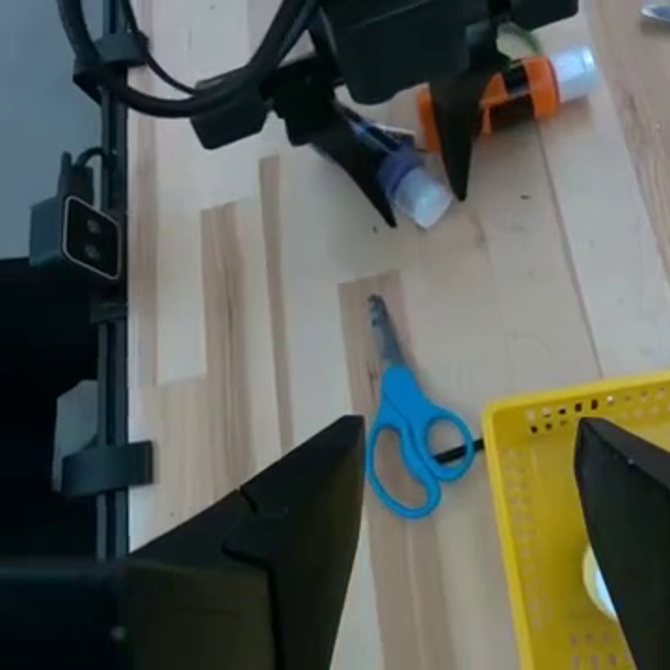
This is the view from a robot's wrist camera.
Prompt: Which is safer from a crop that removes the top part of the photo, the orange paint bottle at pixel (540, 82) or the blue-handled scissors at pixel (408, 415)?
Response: the blue-handled scissors

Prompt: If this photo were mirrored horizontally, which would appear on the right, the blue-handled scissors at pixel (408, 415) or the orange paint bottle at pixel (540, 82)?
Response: the blue-handled scissors

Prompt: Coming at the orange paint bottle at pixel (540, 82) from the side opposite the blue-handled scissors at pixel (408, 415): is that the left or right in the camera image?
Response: right

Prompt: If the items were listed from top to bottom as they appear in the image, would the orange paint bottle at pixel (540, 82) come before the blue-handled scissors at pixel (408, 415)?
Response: yes

